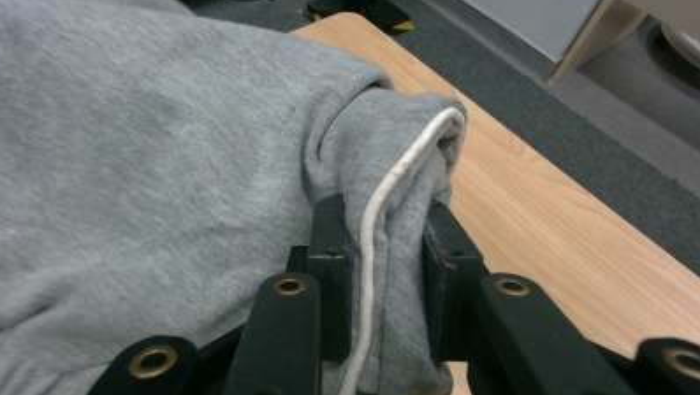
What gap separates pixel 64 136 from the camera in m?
0.12

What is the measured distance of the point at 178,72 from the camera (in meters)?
0.13

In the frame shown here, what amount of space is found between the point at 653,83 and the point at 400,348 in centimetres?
184.7

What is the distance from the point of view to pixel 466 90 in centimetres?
135.1

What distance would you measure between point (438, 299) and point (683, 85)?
1.92m

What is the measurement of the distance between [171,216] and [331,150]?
2.14 inches

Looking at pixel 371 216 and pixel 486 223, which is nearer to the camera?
pixel 371 216

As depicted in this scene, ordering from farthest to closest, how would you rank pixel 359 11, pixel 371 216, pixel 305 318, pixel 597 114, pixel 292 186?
pixel 359 11 > pixel 597 114 > pixel 292 186 > pixel 371 216 > pixel 305 318

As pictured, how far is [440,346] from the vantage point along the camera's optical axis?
0.08m

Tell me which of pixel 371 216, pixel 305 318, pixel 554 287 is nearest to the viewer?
pixel 305 318

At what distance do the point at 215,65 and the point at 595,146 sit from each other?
140.6cm

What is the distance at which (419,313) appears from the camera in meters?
0.08

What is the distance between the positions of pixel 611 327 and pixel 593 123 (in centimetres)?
123.0

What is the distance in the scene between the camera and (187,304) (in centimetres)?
10.8

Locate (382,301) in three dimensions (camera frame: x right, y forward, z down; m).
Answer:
(0.007, 0.080, 0.022)

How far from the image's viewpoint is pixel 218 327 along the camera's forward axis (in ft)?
0.36

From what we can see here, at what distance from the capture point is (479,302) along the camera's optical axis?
0.221 ft

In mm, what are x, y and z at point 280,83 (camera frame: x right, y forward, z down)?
(-24, 130, -39)

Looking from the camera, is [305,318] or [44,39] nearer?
[305,318]

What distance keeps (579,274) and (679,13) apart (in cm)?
119.2

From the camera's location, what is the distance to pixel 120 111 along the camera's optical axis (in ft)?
0.41

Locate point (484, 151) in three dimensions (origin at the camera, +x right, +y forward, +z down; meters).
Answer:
(0.139, 0.398, -0.047)

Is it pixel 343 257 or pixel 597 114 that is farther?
pixel 597 114
